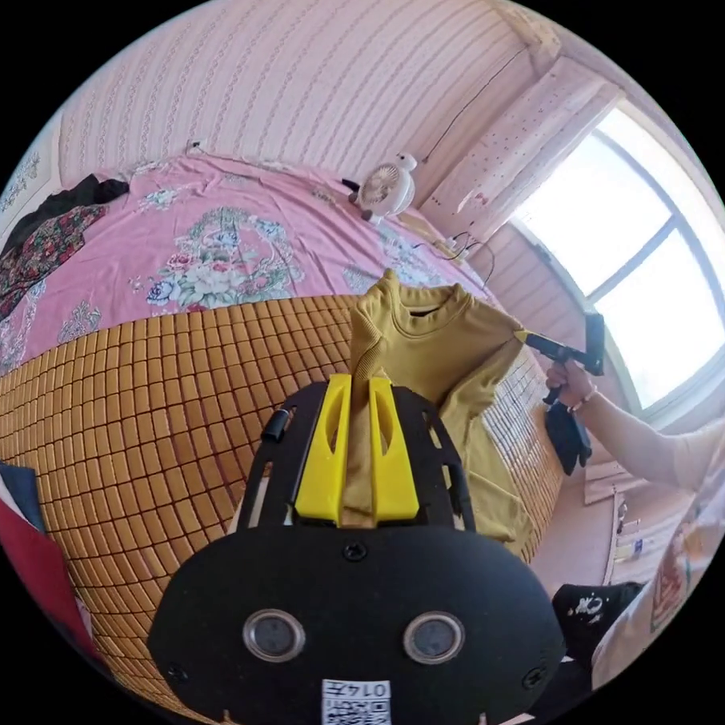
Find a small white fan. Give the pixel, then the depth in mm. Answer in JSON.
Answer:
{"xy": [386, 189], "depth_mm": 728}

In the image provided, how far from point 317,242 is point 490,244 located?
4.988 feet

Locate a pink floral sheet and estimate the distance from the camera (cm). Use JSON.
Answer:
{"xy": [217, 239], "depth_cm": 41.7}

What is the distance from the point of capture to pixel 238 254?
0.420 meters

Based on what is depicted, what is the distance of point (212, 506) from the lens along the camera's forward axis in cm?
19.4

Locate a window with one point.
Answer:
(648, 263)

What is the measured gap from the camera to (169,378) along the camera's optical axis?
0.794 ft

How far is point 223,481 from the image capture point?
0.217m

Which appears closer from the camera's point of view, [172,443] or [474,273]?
[172,443]

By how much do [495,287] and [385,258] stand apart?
1271mm

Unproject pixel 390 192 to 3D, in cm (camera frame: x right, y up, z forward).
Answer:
(10.4, 65.3, 72.3)

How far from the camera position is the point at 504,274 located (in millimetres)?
1423

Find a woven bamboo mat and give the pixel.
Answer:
[152,430]

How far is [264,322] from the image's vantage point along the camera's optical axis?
0.365 m

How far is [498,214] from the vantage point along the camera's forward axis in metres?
1.231

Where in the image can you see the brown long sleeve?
(433, 358)

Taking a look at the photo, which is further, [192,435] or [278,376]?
[278,376]

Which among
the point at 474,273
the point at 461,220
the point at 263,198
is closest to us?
the point at 263,198

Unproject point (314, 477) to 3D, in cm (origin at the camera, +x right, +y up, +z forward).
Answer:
(-1.6, -3.8, 6.8)

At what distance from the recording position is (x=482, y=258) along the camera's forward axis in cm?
151.3

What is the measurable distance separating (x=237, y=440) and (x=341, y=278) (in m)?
0.421

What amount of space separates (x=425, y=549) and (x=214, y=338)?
0.372 metres
